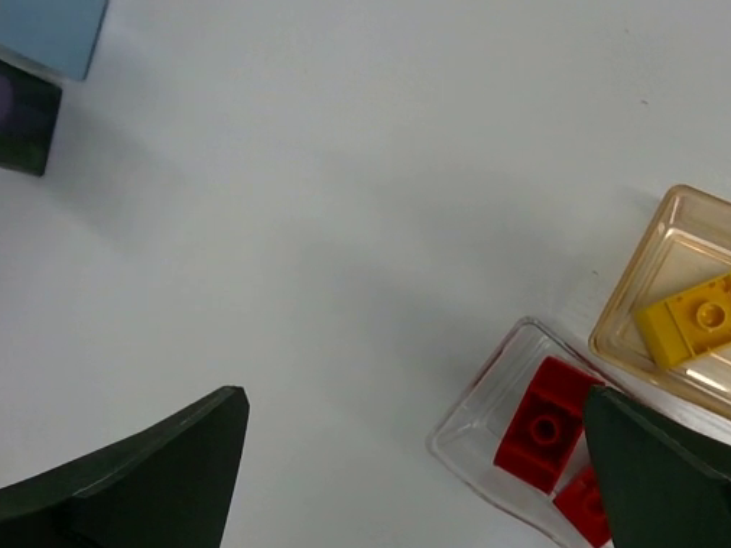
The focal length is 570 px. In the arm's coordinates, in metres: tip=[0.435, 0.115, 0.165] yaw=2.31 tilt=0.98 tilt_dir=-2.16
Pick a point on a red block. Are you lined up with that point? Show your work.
Red block: pixel (545, 433)
Spot straight below the gripper: (525, 381)
Gap right in the picture ≈ 0.015 m
Gap up in the picture ≈ -0.023 m
Picture right, in the arm's axes = (cos(yaw), sin(yaw)) = (cos(2.31), sin(2.31)) = (-0.674, 0.739)
Picture up, in the arm's axes = (-sin(yaw), cos(yaw)) = (-0.739, -0.674)
Move = gap right × picture right + gap up × picture up = 0.015 × (-0.674, 0.739) + (-0.023) × (-0.739, -0.674) = (0.007, 0.027) m
Target = tip + move = (0.435, 0.115) + (0.007, 0.027) = (0.442, 0.142) m
Length of the move = √(0.007² + 0.027²) = 0.028 m
Lined up (within 0.02 m)? 0.028 ≥ 0.02, so no
